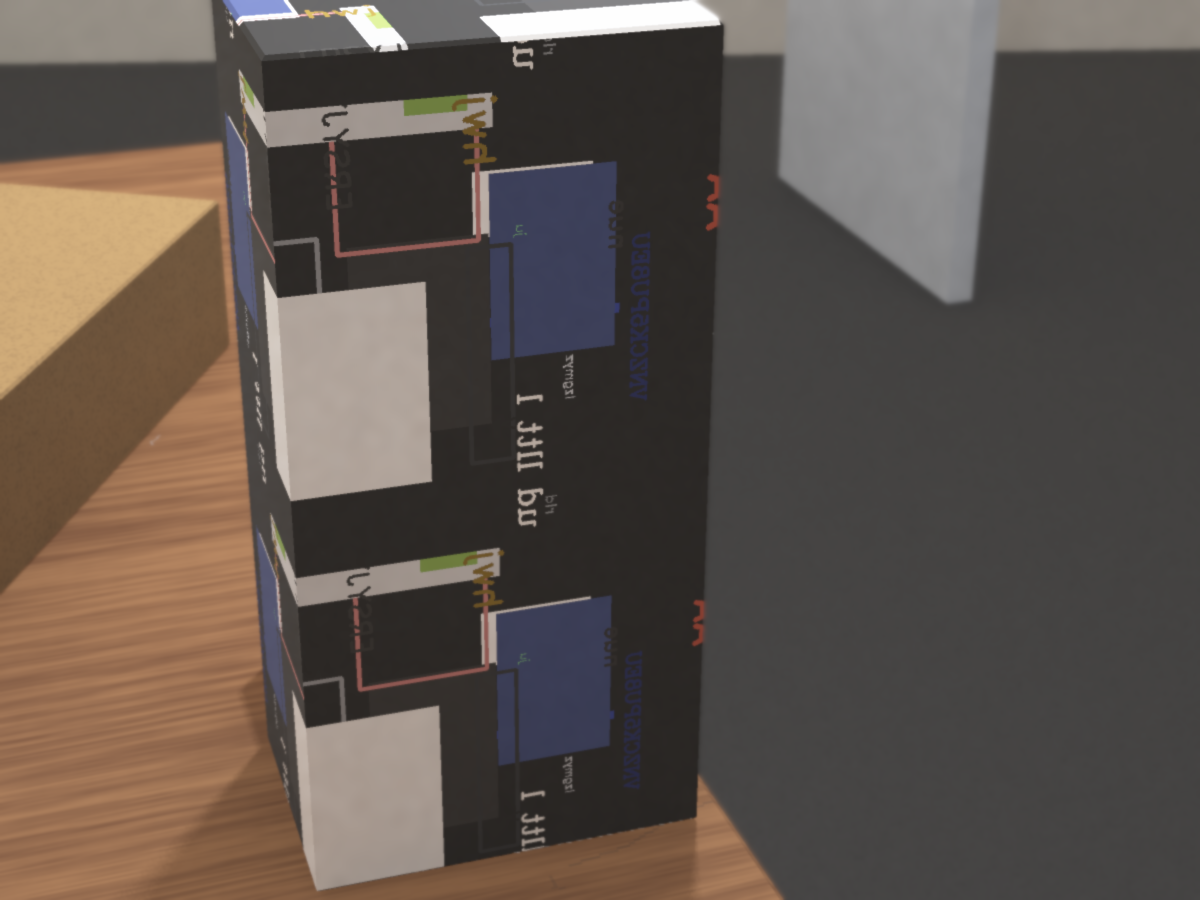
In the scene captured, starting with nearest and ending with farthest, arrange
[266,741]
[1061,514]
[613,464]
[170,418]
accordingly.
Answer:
1. [613,464]
2. [266,741]
3. [170,418]
4. [1061,514]

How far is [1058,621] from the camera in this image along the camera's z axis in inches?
71.13

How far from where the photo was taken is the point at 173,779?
463 millimetres

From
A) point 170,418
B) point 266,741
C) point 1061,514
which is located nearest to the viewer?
point 266,741

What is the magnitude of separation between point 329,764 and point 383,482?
0.207 ft

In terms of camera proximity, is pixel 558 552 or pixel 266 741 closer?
pixel 558 552

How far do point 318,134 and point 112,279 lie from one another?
0.254m

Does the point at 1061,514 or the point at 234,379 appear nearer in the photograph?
the point at 234,379

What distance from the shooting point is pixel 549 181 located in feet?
1.229

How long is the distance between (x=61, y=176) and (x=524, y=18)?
0.501m

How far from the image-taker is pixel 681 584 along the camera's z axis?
0.422m

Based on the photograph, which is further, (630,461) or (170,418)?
(170,418)

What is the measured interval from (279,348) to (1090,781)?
4.347 feet

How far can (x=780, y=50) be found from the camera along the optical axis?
3419 mm

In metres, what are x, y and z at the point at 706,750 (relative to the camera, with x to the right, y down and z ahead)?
(0.084, 0.237, 1.627)

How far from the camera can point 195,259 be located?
641 millimetres

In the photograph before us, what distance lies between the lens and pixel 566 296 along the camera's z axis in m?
0.386

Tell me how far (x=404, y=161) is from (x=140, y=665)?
0.191 m

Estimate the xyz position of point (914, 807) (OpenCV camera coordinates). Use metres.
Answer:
(0.238, 0.270, 1.562)

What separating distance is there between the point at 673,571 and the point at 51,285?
252mm

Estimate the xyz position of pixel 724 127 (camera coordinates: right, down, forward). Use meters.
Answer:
(0.185, -0.478, 3.063)

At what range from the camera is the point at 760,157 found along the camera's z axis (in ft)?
9.643

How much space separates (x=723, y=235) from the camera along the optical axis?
104.59 inches
